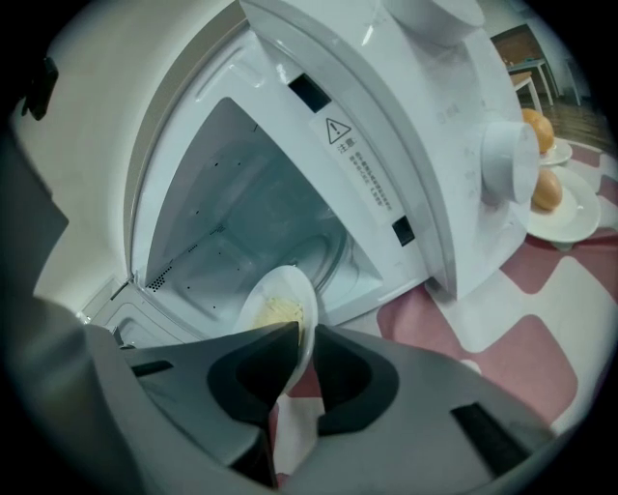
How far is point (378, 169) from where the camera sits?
71 mm

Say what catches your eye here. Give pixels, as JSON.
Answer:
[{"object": "plate", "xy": [278, 307]}]

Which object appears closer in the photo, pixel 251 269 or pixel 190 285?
pixel 190 285

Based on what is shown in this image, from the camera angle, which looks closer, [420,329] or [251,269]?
[420,329]

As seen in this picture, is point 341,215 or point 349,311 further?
point 349,311

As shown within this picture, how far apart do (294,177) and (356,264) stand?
24.2 centimetres

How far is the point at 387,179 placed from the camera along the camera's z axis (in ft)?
0.240

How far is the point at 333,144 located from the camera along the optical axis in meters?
0.067

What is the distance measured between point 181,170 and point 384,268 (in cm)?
17.4

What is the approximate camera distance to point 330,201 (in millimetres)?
84

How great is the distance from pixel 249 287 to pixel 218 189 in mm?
227

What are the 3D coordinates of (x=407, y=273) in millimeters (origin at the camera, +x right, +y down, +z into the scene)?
(83, 22, 108)

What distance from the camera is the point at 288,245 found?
15.32 inches

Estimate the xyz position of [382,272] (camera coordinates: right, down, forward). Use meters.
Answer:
(0.060, 0.021, 0.109)

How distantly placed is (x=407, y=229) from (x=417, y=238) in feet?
0.038

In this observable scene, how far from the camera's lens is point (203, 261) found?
28.2 cm

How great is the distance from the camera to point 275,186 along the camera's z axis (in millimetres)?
313

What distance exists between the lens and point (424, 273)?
0.107 m
